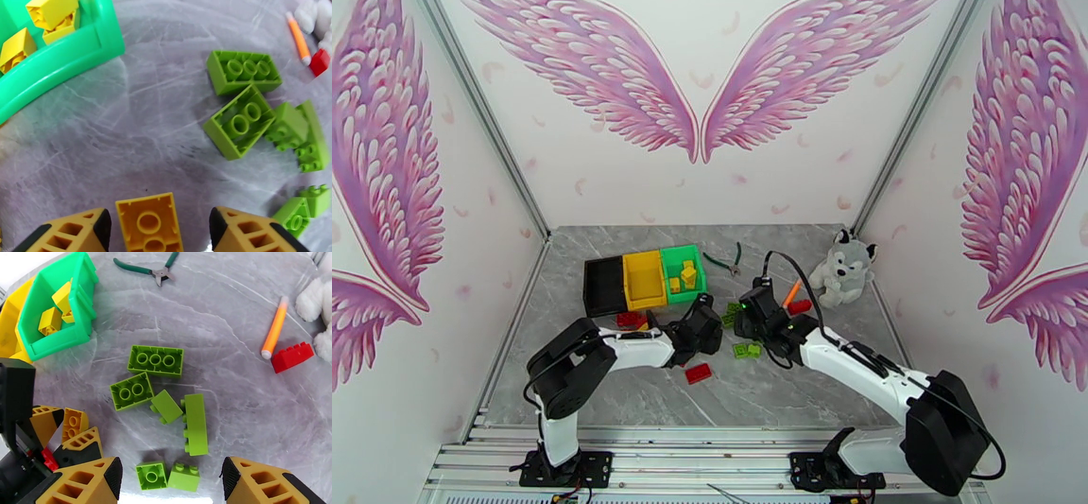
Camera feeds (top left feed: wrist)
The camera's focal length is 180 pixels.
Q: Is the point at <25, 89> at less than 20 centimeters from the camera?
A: Yes.
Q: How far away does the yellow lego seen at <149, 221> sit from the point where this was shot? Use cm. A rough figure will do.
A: Around 9 centimeters.
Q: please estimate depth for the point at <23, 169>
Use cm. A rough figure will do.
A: Around 10 centimeters.
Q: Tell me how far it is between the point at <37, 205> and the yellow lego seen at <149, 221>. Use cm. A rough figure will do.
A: Around 9 centimeters.
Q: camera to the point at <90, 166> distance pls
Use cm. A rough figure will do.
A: Around 11 centimeters.
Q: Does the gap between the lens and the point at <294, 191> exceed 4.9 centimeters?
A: Yes.
